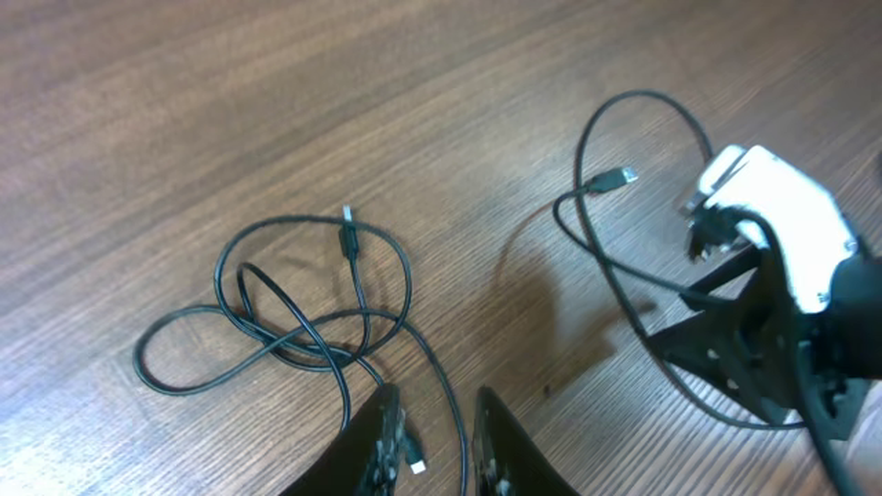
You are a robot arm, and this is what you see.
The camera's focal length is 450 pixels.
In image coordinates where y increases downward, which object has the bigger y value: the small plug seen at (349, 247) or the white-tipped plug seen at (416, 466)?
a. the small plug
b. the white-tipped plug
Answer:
b. the white-tipped plug
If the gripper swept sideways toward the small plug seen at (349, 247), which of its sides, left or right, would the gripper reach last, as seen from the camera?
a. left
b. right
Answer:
a. left
